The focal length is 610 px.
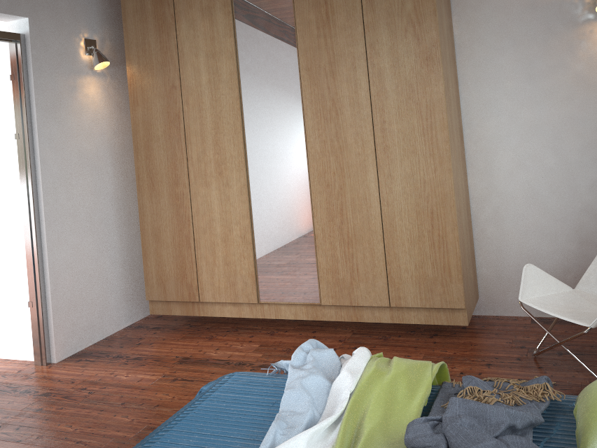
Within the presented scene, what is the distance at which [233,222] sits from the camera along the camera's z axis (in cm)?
408

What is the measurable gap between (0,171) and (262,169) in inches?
67.7

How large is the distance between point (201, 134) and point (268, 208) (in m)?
0.68

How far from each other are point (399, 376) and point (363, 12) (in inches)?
83.5

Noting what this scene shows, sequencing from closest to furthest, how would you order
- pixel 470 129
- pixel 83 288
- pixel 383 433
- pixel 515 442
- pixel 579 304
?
pixel 515 442
pixel 383 433
pixel 579 304
pixel 470 129
pixel 83 288

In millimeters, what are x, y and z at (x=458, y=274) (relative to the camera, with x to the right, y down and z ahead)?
(909, 281, 3568)

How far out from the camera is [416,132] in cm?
351

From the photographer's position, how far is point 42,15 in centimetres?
384

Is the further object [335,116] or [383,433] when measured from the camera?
[335,116]

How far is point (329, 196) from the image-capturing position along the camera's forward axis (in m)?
3.79

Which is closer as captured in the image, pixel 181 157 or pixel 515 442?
pixel 515 442

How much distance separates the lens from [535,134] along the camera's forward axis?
3811 mm

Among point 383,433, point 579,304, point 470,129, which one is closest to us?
point 383,433

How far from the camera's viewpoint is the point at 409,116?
3.50 meters

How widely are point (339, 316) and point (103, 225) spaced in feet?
5.91

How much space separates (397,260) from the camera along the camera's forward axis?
12.1 ft

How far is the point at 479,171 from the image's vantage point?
3.99 metres

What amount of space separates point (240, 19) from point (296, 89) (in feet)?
2.00

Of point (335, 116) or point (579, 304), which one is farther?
point (335, 116)

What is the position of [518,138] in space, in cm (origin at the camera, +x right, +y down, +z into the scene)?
(141, -54, 385)

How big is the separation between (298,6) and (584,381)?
8.38 feet

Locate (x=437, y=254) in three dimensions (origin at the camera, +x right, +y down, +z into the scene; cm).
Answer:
(80, 17, 359)

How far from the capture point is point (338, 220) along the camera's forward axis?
3.79 meters
